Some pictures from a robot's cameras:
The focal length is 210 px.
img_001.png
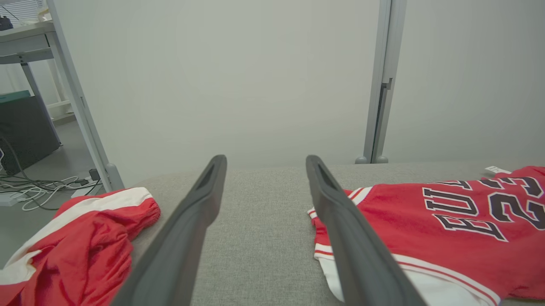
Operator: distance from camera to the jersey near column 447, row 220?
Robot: 23.7 cm
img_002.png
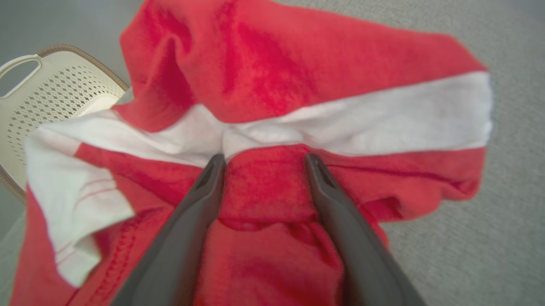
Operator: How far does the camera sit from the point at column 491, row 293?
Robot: 7.5 cm
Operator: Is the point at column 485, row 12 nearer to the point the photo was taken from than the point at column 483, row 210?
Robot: no
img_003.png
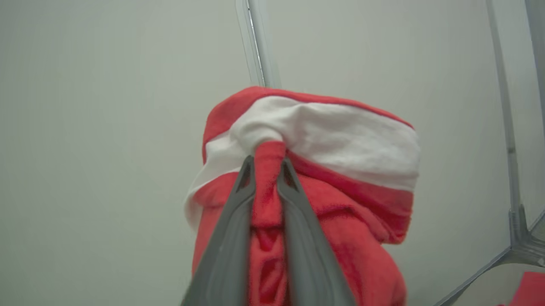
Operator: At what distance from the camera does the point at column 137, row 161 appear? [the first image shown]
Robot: 80.4 cm
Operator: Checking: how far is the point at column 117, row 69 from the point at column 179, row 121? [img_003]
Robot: 14.7 cm
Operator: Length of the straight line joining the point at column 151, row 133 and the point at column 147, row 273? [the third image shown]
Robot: 26.2 cm
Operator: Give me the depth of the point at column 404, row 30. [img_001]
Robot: 56.8 cm
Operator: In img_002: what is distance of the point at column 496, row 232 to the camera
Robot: 8.2 cm
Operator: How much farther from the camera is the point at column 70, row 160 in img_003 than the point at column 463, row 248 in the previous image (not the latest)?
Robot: 26.7 cm
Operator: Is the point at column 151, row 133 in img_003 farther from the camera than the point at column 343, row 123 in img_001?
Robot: no
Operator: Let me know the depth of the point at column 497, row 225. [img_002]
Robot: 8.2 cm
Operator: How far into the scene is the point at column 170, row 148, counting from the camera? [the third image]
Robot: 40.4 cm
